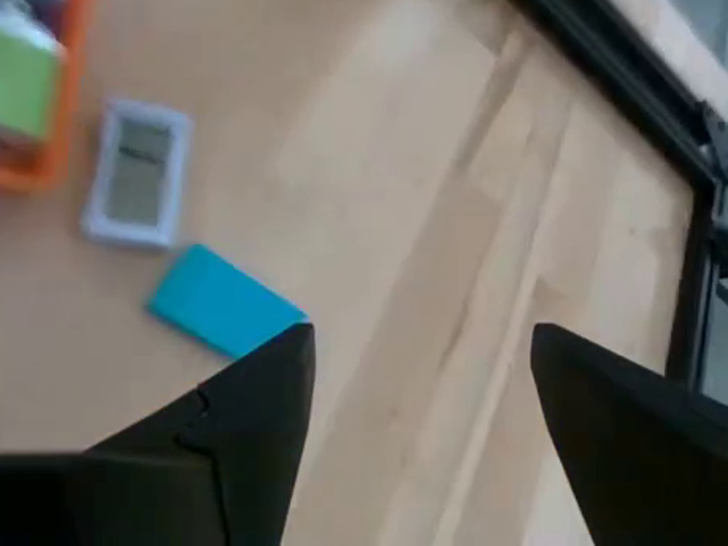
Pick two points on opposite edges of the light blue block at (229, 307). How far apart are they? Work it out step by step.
Real size ≈ 3.4 cm
Edges: (207, 344), (249, 276)
Apparent size = √((249 - 207)² + (344 - 276)²) = 80 px
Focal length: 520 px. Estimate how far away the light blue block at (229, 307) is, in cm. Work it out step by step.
Distance from the camera = focal length · real size / apparent size = 520 · 3.4 / 80 = 22.1 cm
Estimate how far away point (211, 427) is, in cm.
6.3
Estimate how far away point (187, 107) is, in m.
0.25
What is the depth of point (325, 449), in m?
0.25
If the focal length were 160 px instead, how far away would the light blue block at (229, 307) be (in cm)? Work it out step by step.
Distance from the camera = focal length · real size / apparent size = 160 · 3.4 / 80 = 6.8 cm
